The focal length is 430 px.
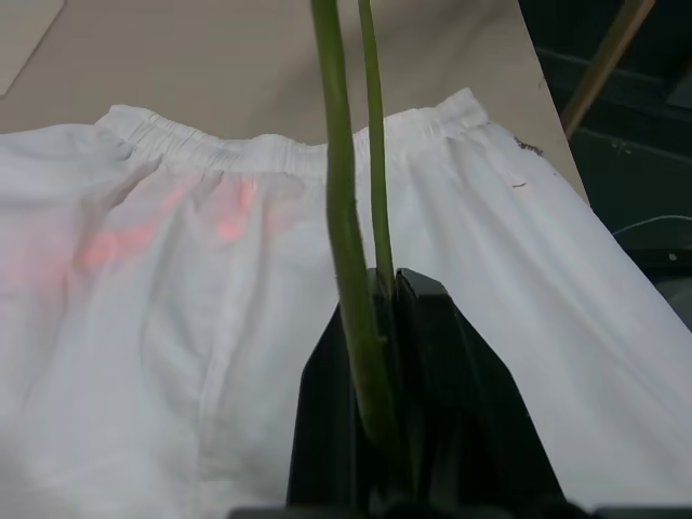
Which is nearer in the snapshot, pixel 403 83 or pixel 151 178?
pixel 151 178

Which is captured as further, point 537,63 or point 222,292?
point 537,63

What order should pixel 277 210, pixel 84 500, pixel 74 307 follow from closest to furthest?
1. pixel 84 500
2. pixel 74 307
3. pixel 277 210

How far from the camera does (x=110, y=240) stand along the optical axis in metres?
0.201

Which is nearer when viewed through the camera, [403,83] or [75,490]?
[75,490]

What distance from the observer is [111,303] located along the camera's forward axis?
18.4cm

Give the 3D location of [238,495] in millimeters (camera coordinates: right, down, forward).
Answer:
(-40, 88, 156)

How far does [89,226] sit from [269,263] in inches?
3.52

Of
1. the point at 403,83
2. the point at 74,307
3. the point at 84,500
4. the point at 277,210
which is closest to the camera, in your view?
the point at 84,500

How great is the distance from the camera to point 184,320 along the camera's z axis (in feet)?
0.600

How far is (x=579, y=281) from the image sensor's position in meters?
0.201

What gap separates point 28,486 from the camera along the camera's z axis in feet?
0.496

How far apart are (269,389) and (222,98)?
0.199m

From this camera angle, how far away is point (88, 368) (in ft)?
0.557

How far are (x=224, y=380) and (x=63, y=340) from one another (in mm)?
70

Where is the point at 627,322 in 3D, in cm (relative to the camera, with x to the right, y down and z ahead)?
(13.0, 2.8, 19.1)

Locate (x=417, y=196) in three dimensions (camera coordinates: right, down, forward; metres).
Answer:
(0.038, -0.034, 0.222)

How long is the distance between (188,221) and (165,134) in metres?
0.067

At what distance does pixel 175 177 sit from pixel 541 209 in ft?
0.628

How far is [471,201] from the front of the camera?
0.220 meters

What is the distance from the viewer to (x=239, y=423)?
0.168m

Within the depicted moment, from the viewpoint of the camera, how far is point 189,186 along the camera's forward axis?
0.222m

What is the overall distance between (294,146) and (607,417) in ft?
0.653
